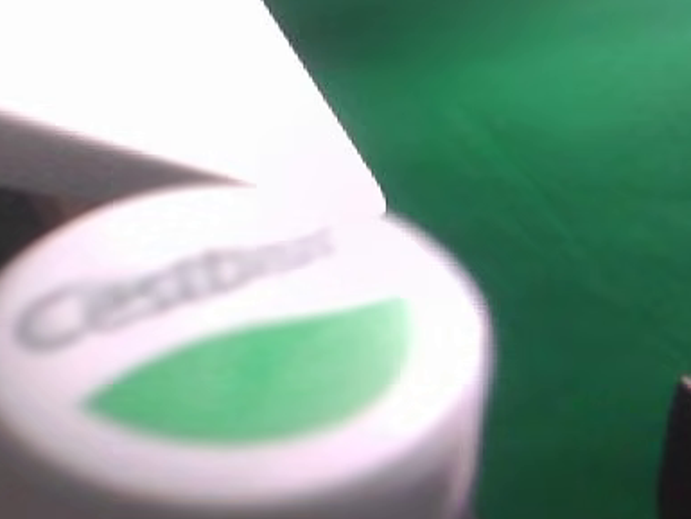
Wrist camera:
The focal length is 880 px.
What's the distance from my viewpoint to the spot at pixel 519,347? Answer: The spot at pixel 519,347 sits 461 mm from the camera.
What is the distance between the camera and the spot at pixel 577,352? Answer: The distance between the lens and the spot at pixel 577,352 is 453 mm.
Find the depth of the spot at pixel 363,78. Answer: The distance between the lens and the spot at pixel 363,78 is 473 mm.
How much distance separates the camera from the spot at pixel 663,387? Answer: Seen from the camera, the spot at pixel 663,387 lies at a depth of 441 mm.
i need the depth for the spot at pixel 481,128 Answer: The spot at pixel 481,128 is at a depth of 459 mm.
Find the distance between the spot at pixel 453,225 and the camera. Answer: The range from the camera to the spot at pixel 453,225 is 466 mm.
